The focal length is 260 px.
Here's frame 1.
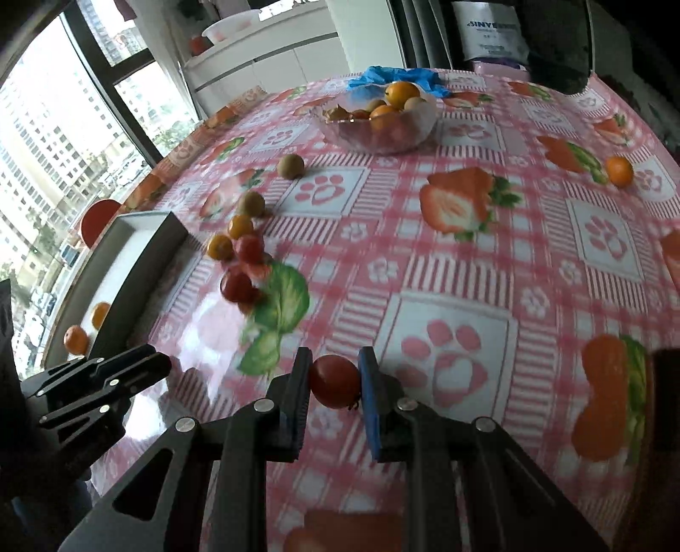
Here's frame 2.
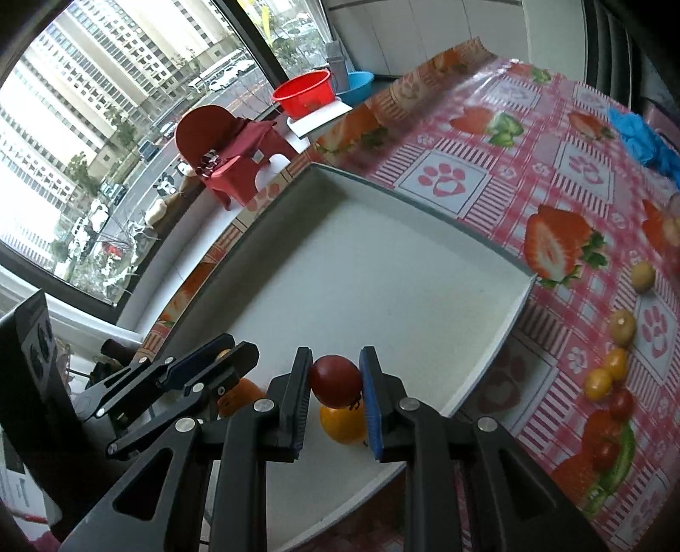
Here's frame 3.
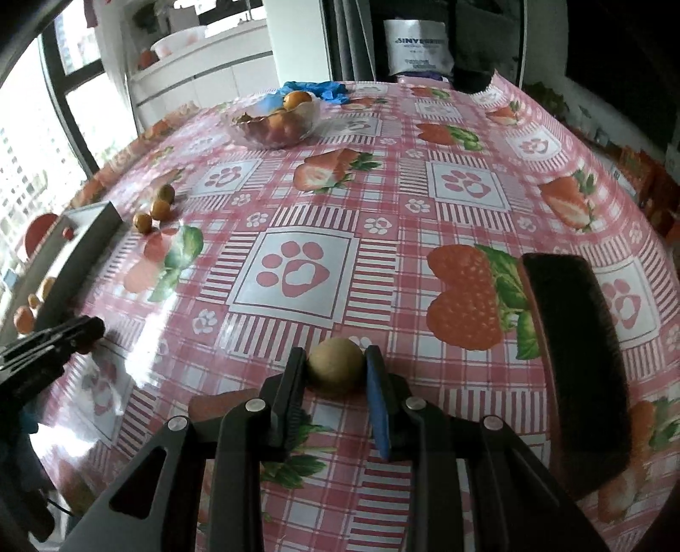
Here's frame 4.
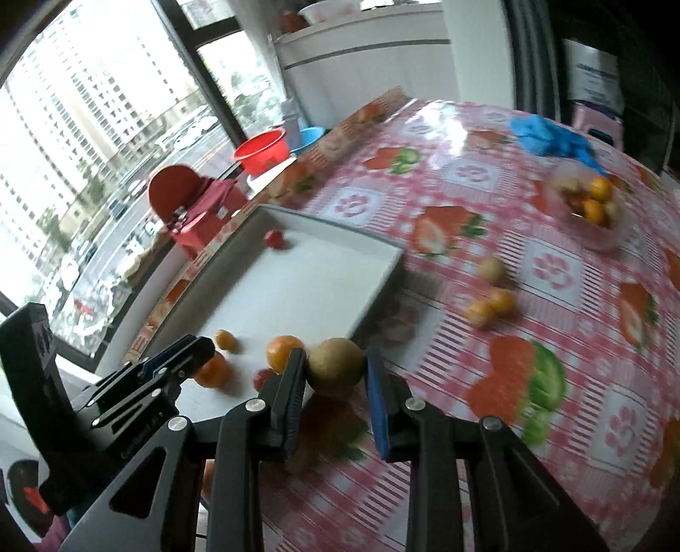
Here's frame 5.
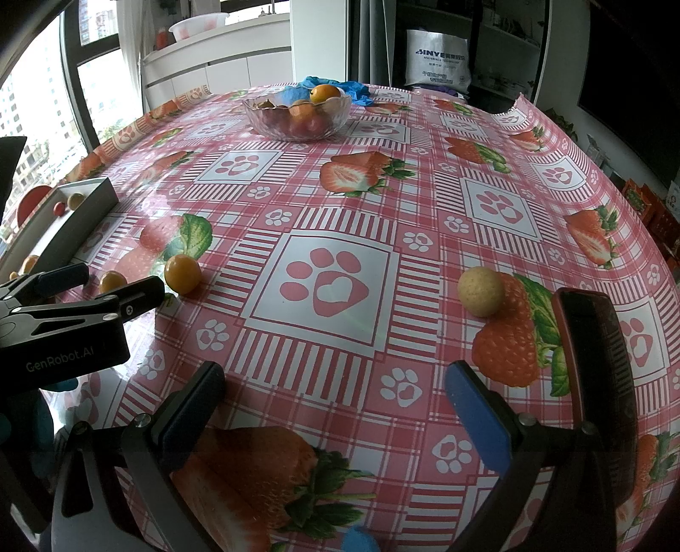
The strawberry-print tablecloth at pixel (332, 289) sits 13.9 cm from the camera.
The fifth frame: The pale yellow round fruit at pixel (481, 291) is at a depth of 11.7 cm.
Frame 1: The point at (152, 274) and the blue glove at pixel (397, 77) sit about 45.1 cm from each other.
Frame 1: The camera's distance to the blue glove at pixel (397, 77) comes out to 31.2 cm.
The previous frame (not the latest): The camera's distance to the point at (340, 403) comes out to 19.9 cm.
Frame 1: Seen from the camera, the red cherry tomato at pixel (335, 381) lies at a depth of 10.2 cm.
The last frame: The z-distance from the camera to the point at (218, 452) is 8.9 cm.
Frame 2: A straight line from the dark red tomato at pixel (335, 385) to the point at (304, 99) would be 137.6 cm long.
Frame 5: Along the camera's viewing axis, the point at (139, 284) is 11.5 cm out.
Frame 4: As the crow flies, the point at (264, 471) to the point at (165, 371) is 12.4 cm.
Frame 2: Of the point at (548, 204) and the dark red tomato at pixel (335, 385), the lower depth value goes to the dark red tomato at pixel (335, 385).
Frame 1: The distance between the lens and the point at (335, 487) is 10.1 cm.
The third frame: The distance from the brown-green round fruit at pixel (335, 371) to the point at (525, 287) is 13.2 cm.
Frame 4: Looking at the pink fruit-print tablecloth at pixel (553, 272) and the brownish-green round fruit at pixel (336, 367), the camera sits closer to the brownish-green round fruit.
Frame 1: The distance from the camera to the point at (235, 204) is 25.5 cm.
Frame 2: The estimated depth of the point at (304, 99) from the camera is 104.3 cm.
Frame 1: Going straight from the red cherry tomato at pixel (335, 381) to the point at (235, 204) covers 22.6 cm.
